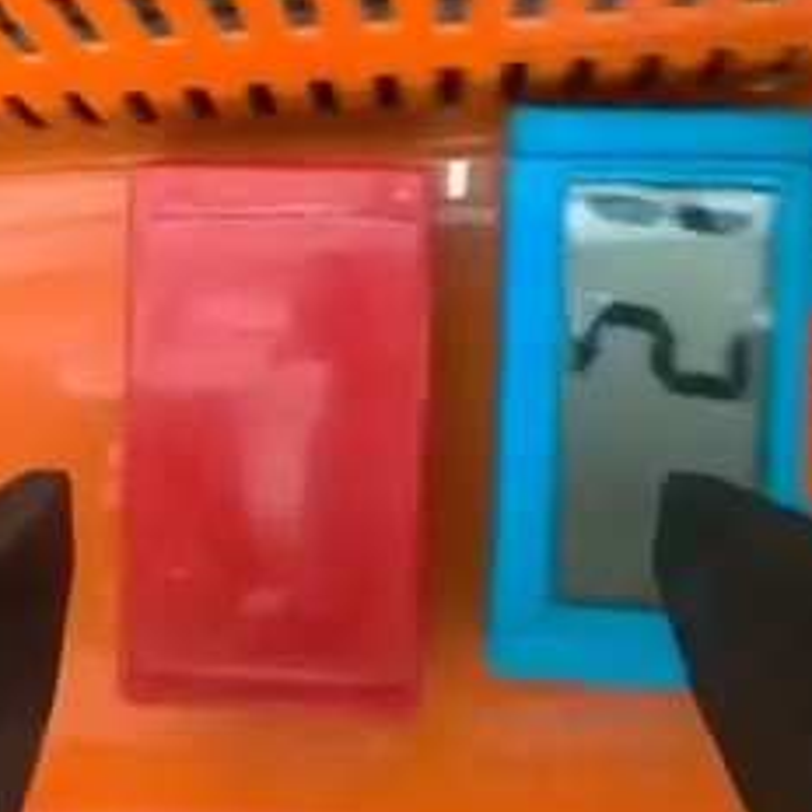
Width-wise, the red flat rectangle @ 281,421 comes in at 3.1 cm.
The longest visible dimension of the red flat rectangle @ 281,421 is 5.6 cm.
